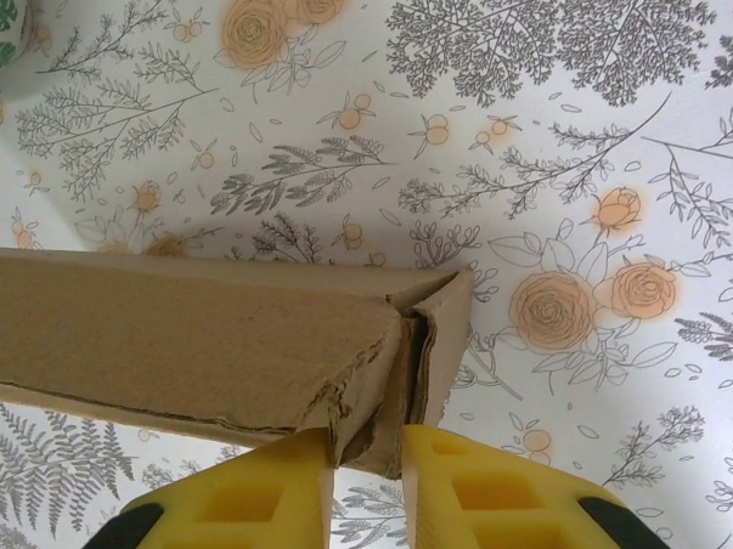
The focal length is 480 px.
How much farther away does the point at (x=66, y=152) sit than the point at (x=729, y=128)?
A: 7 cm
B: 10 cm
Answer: B
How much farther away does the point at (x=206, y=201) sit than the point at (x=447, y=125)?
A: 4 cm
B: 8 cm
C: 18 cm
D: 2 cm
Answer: A
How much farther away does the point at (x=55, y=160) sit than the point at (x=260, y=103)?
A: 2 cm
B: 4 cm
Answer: B
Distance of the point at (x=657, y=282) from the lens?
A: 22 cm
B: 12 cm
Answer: A
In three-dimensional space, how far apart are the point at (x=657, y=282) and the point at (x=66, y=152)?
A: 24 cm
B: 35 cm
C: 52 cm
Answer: B
